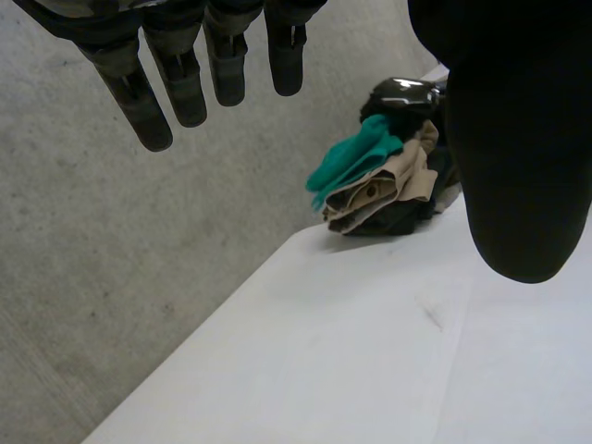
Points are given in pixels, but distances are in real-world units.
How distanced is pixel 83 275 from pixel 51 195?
0.14 m

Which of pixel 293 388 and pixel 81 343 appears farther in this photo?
pixel 81 343

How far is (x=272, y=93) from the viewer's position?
1.09m

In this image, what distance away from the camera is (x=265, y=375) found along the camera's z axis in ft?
1.57

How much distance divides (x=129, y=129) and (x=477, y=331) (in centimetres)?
70.6

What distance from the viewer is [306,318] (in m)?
0.56

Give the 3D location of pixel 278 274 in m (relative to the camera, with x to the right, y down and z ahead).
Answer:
(-0.040, 0.108, 0.798)

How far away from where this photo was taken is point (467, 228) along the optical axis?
569mm

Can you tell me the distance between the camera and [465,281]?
0.45 meters

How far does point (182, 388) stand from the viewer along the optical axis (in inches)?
21.93

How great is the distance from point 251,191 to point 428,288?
1.912 ft

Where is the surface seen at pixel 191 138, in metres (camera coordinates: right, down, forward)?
(-0.246, -0.202, 0.841)

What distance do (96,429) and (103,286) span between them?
0.755 ft

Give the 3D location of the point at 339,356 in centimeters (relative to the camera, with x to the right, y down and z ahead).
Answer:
(5.2, 15.9, 43.9)

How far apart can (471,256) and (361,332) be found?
18.6cm

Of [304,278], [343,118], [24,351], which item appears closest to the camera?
[24,351]

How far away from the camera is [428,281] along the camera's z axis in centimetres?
49.0

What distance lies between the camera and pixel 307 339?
506 millimetres

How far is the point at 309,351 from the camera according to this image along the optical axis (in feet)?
1.57

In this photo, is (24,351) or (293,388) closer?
(293,388)

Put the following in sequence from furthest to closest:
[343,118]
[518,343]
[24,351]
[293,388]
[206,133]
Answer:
[343,118] > [206,133] > [24,351] > [293,388] > [518,343]

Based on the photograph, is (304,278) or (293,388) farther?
(304,278)

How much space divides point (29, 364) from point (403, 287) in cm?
56.6
